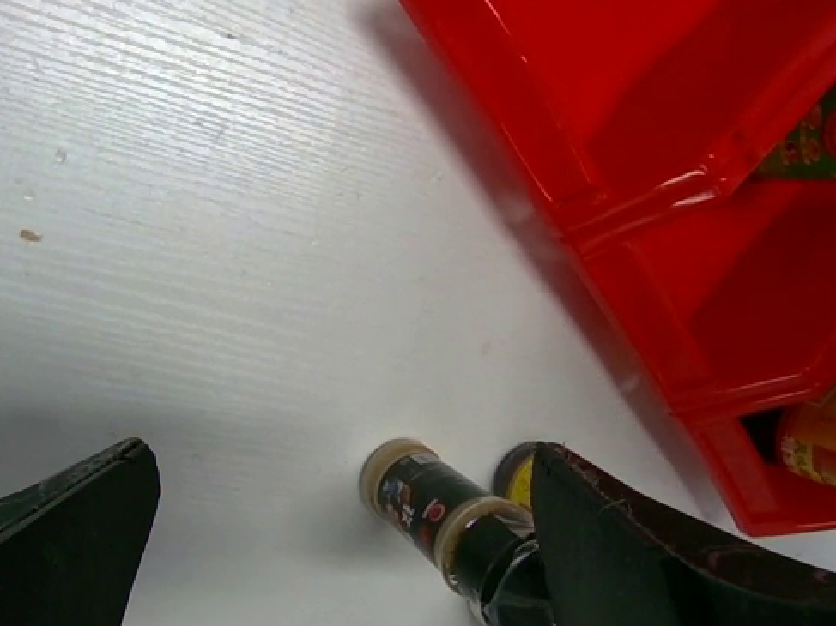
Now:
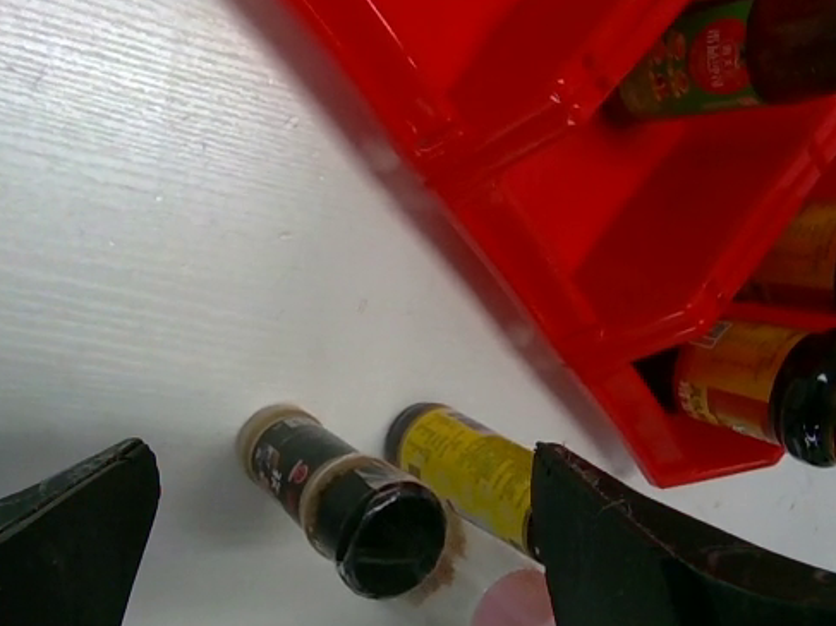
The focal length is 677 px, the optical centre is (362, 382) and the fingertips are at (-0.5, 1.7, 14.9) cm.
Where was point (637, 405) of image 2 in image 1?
[738, 456]
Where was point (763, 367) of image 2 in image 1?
out of view
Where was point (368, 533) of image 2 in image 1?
[513, 578]
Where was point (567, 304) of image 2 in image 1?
[684, 359]
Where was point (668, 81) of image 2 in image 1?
[799, 148]
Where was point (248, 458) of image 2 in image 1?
[373, 490]
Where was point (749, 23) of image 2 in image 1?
out of view
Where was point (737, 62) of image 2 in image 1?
out of view
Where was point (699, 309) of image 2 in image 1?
[816, 371]
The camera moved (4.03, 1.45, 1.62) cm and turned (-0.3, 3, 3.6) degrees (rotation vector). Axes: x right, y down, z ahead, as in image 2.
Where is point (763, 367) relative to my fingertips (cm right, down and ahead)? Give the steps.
Match in image 1: out of view, so can't triangulate
Estimated depth ≈ 31.5 cm
Right of the camera ≈ 18.9 cm
Down from the camera ≈ -0.7 cm
Offset = (right, down, depth) − fingertips = (18.9, -0.7, 31.5) − (-0.5, 1.7, 14.9) = (19.4, -2.4, 16.6) cm
Is that point where the fingertips would close? no
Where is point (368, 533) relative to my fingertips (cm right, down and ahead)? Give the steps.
Match in image 1: (513, 578)
Lens distortion: small
Corrected for the turn = (513, 578) rotated by (0.3, -3, -3.6) degrees = (488, 563)
Shift in x = 488 − 368 = 120 px
Pixels from centre = 488 − 362 = 126 px
Depth = (focal length × move right − pixels from centre × move ahead) ÷ shift = (677 × 4.03 − 126 × 1.62) ÷ 120 = (2728.31 − 204.12) ÷ 120 = 2524.19 ÷ 120 = 21.0 cm
Right of the camera = (x − centre x) × depth ÷ focal length = (368 − 362) × 21.0 ÷ 677 = 0.2 cm
Down from the camera = (y − centre y) × depth ÷ focal length = (533 − 382) × 21.0 ÷ 677 = 4.7 cm
Offset = (right, down, depth) − fingertips = (0.2, 4.7, 21.0) − (-0.5, 1.7, 14.9) = (0.7, 3.0, 6.1) cm
Is that point where the fingertips would close? no
